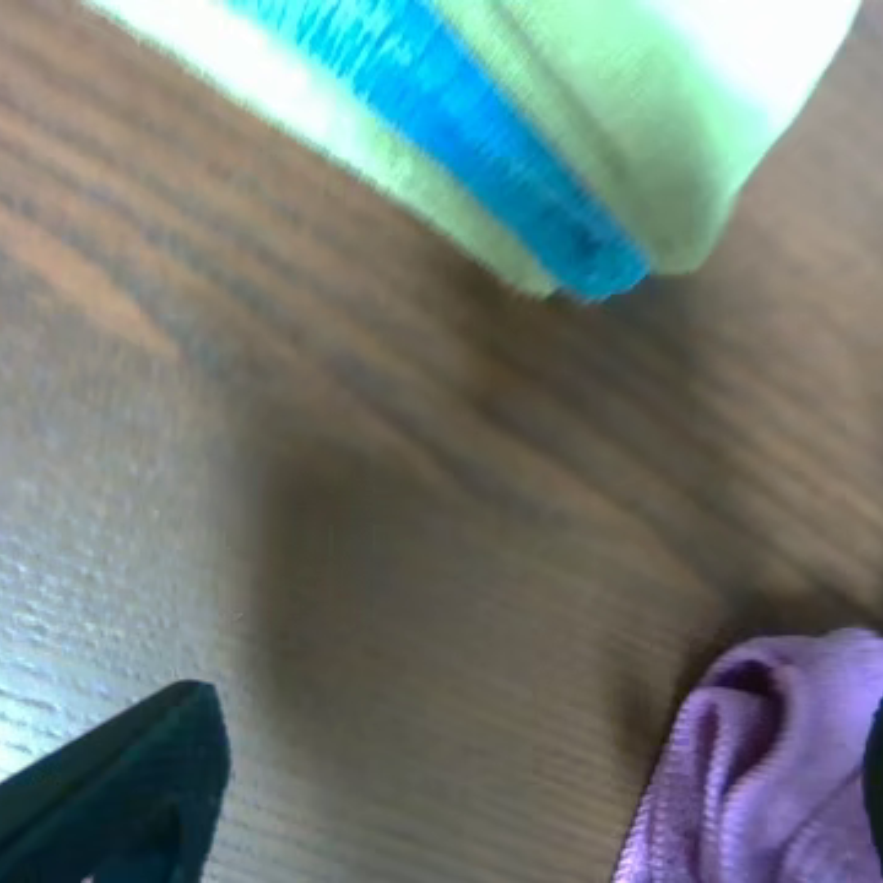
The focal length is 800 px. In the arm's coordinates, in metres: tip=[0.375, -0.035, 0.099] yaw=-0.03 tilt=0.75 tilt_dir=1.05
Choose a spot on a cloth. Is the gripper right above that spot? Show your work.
Cloth: pixel (754, 800)
Spot straight below the gripper: (353, 656)
Offset right in the picture ≈ 0.094 m
Offset up in the picture ≈ -0.034 m
Picture right, in the arm's axes = (cos(yaw), sin(yaw)) = (cos(-0.03), sin(-0.03)) = (1.000, -0.030)
Picture up, in the arm's axes = (-sin(yaw), cos(yaw)) = (0.030, 1.000)
Move = offset right × picture right + offset up × picture up = 0.094 × (1.000, -0.030) + (-0.034) × (0.030, 1.000) = (0.093, -0.037) m
Target = tip + move = (0.375, -0.035) + (0.093, -0.037) = (0.468, -0.072) m
Distance to move = √(0.093² + (-0.037)²) = 0.100 m
Lined up (within 0.02 m)? 0.100 ≥ 0.02, so no
